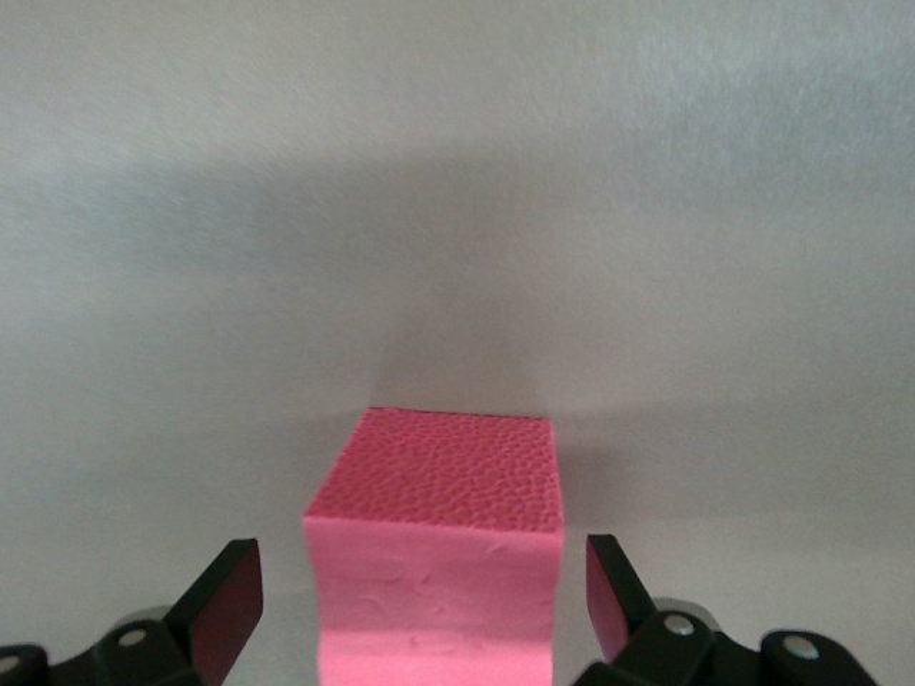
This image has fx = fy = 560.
The depth of the block near (433, 520) is 12 centimeters.
To point straight at the block near (433, 520), the robot's hand shifts in its camera picture up.
